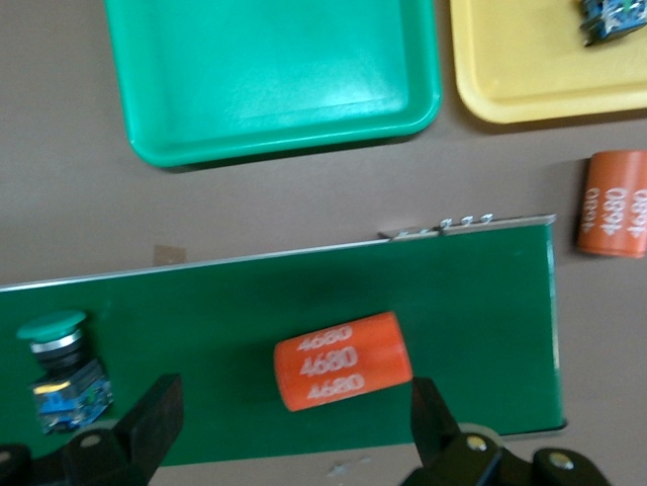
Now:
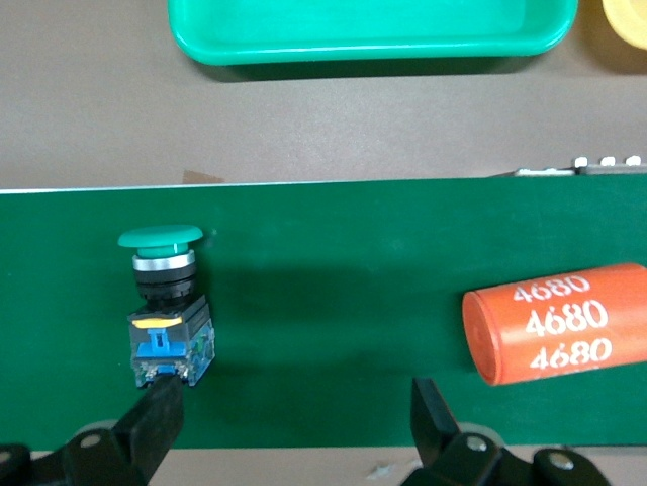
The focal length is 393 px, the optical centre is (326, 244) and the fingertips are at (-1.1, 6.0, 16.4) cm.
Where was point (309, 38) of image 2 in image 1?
[238, 134]
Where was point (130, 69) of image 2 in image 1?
[101, 171]
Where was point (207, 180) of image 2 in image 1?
[173, 252]
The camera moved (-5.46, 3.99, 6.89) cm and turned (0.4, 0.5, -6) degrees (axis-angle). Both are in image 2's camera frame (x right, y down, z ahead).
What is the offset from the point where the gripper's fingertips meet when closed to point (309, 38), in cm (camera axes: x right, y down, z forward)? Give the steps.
In image 1: (238, 134)
Lens distortion: small
Without the rotation = (238, 134) rotated by (-0.4, -0.5, 6) degrees = (246, 128)
Parallax in y = 128 - 38 = 90 px
Pixels from centre = 128 - 244 = -116 px
Depth = (focal length * move down - pixels from centre * move ahead) / parallax = (393 * 3.99 - (-116) * 6.89) / 90 = (1568.07 - (-799.24)) / 90 = 2367.31 / 90 = 26.3 cm
Right of the camera = (x - centre x) * depth / focal length = (309 - 326) * 26.3 / 393 = -1.1 cm
Down from the camera = (y - centre y) * depth / focal length = (38 - 244) * 26.3 / 393 = -13.8 cm
Offset = (right, down, depth) - fingertips = (-1.1, -13.8, 26.3) - (-1.1, 6.0, 16.4) = (0.0, -19.8, 9.9) cm
Between the fingers? no
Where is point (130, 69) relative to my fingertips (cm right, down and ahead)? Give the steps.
In image 1: (101, 171)
Lens distortion: small
Without the rotation = (101, 171) rotated by (-0.4, -0.5, 6) degrees = (106, 150)
Parallax in y = 150 - 69 = 81 px
Pixels from centre = 150 - 244 = -94 px
Depth = (focal length * move down - pixels from centre * move ahead) / parallax = (393 * 3.99 - (-94) * 6.89) / 81 = (1568.07 - (-647.66)) / 81 = 2215.73 / 81 = 27.4 cm
Right of the camera ~ -13.8 cm
Down from the camera ~ -12.4 cm
Offset = (right, down, depth) - fingertips = (-13.8, -12.4, 27.4) - (-1.1, 6.0, 16.4) = (-12.7, -18.4, 11.0) cm
Between the fingers? no
